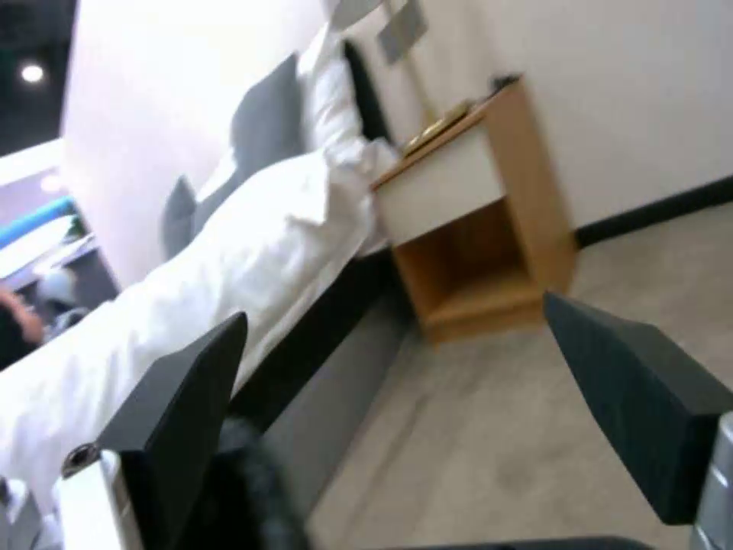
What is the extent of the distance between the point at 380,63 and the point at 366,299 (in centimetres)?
63.7

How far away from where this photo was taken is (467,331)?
3.678ft

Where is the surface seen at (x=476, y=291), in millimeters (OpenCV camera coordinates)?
(340, 47, 1163)

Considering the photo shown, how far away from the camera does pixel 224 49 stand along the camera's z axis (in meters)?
1.729

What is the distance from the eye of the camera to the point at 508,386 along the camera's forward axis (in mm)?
853

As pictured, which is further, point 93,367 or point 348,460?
point 348,460

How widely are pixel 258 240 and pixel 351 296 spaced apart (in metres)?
0.349

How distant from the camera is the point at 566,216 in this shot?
110.5 centimetres

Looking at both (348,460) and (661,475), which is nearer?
(661,475)

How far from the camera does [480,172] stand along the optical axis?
0.906 metres

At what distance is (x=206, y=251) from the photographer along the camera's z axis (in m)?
0.851

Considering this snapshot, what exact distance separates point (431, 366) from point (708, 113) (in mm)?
815

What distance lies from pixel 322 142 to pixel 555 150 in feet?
2.396

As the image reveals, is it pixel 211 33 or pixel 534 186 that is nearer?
pixel 534 186

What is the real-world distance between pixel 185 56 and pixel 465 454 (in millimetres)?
1958

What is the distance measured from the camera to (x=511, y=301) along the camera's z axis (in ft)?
3.278

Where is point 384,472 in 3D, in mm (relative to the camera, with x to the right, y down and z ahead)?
(41, 350, 872)

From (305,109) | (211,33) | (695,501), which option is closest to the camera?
(695,501)

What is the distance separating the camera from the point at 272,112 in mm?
1259

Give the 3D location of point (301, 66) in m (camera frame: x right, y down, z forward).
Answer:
(-0.228, -0.533, 1.305)

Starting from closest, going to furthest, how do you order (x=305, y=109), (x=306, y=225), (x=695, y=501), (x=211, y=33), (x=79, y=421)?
(x=695, y=501) < (x=79, y=421) < (x=306, y=225) < (x=305, y=109) < (x=211, y=33)

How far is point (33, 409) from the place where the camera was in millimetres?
589

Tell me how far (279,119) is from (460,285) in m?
0.735
